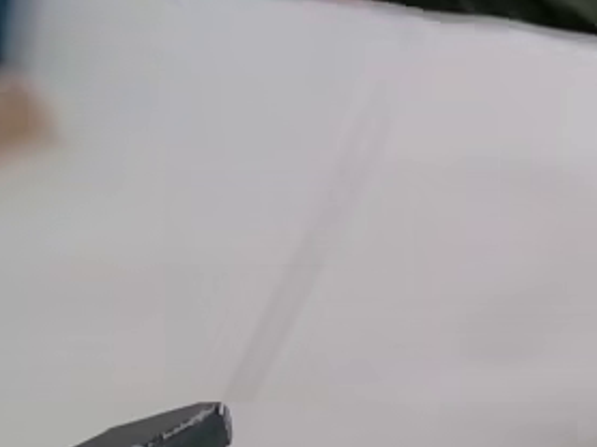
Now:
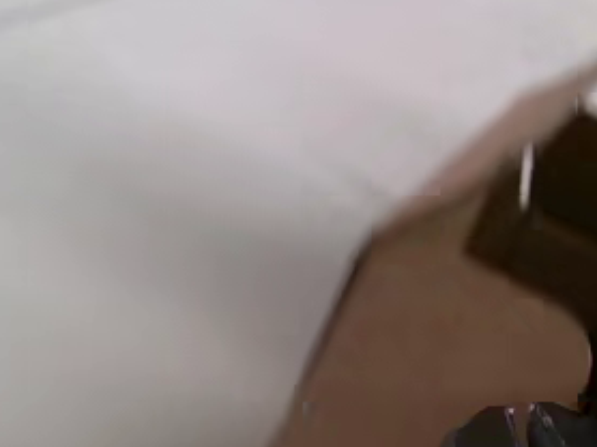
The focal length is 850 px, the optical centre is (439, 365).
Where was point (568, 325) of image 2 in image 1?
moved
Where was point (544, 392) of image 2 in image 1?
on the gripper
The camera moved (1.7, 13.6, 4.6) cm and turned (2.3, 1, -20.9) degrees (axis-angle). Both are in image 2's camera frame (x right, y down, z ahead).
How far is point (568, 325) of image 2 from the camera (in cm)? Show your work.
In image 1: it moved, so can't triangulate
Depth by eye ≈ 10.7 cm
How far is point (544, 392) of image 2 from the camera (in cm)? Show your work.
In image 1: it moves with the camera, so can't triangulate
Depth by eye ≈ 10.5 cm
